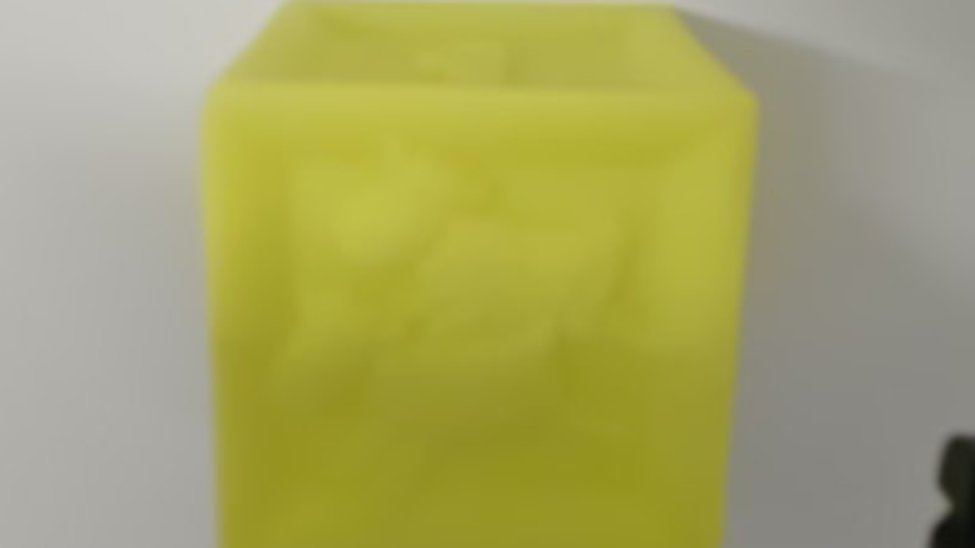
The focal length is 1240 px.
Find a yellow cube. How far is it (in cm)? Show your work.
Pixel: (475, 205)
Edge pixels: (210, 286), (740, 293)
Size in the image = √((740 - 210)² + (293 - 286)²) = 530 px
Physical size ≈ 5.2 cm
Distance = focal length × physical size / size in the image = 1240 × 5.2 / 530 = 12.2 cm
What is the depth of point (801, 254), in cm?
17.7
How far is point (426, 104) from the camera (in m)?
0.12
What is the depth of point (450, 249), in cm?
12.1
